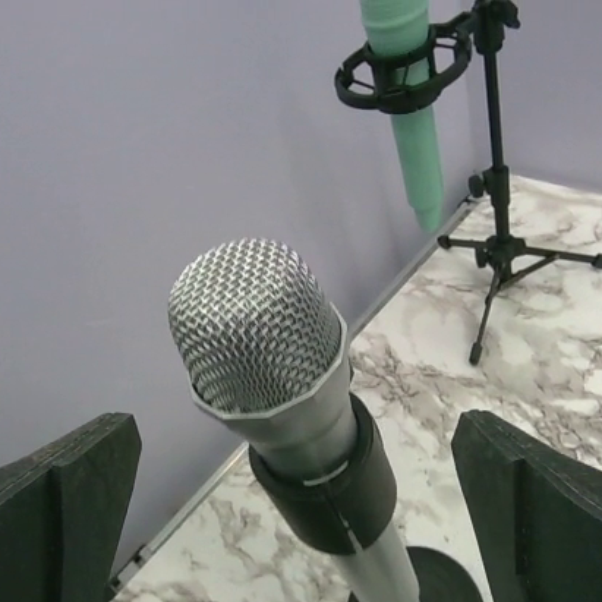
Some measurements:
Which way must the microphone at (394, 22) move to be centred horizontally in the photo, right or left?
left
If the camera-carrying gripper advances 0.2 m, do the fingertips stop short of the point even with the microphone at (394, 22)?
yes
